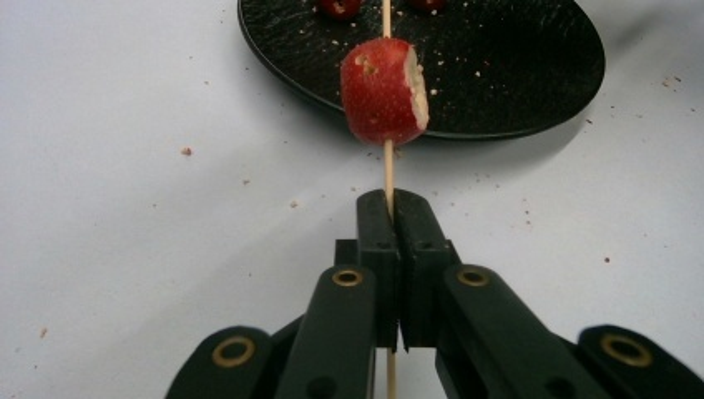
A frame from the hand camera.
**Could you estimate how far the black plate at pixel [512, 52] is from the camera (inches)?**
8.4in.

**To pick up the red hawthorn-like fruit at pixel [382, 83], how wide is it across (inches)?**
0.8in.

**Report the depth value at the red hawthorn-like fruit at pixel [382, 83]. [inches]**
3.5in.

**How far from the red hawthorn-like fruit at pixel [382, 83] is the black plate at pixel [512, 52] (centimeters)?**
16.3cm.

